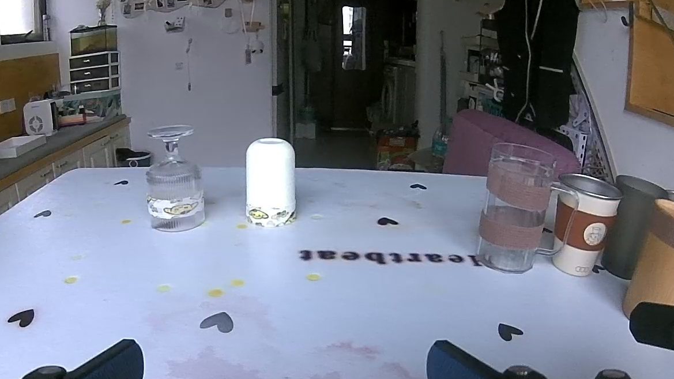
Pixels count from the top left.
- the white cup at <270, 183> size along longest axis: 105 mm
- width across the white cup at <270, 183>: 58 mm
- d(the white table at <343, 302>, the white cup at <270, 183>): 187 mm
